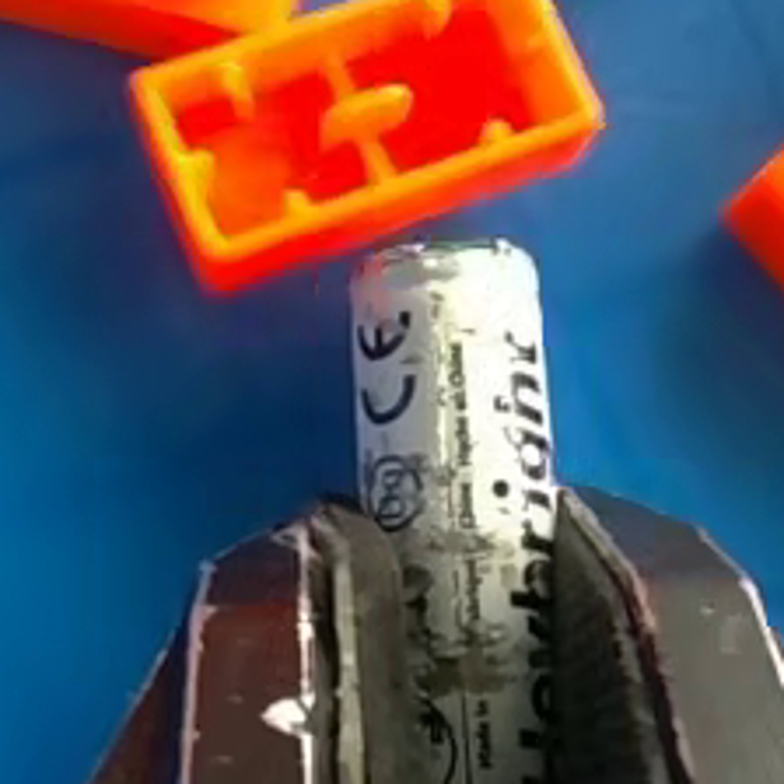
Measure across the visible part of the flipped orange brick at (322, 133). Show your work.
Physical size ~ 3.3 cm
Edges: (163, 188), (571, 48)
Size in pixels = sqrt((571 - 163)**2 + (188 - 48)**2) = 431 px
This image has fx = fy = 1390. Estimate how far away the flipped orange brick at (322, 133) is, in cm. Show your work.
Distance from the camera = focal length * physical size / size in pixels = 1390 * 3.3 / 431 = 10.6 cm
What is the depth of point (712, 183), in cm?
12.2
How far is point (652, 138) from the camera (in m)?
0.12
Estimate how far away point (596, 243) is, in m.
0.12
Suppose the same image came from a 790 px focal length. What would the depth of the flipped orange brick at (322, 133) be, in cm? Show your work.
Distance from the camera = focal length * physical size / size in pixels = 790 * 3.3 / 431 = 6.0 cm
